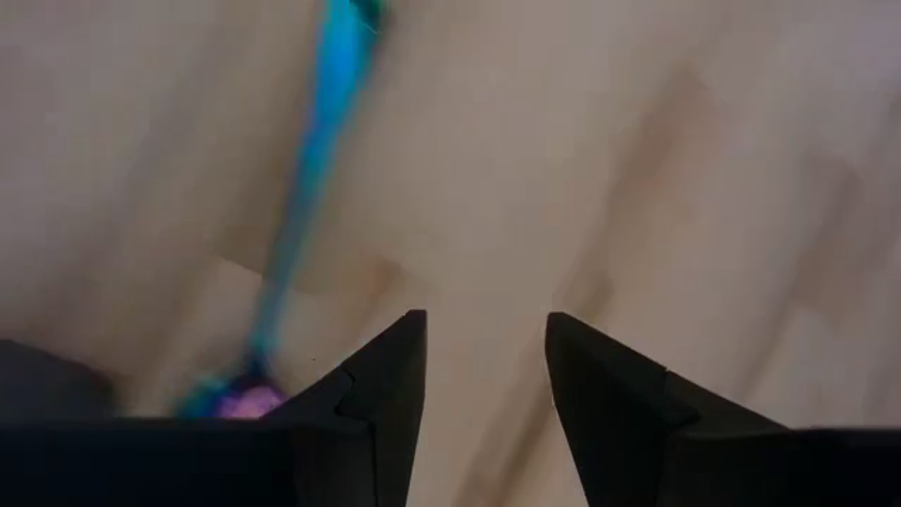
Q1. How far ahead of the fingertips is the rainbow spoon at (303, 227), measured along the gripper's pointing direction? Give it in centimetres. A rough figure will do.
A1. Looks like 6 centimeters.

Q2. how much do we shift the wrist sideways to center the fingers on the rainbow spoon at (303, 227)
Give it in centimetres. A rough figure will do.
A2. Probably 7 centimeters left.

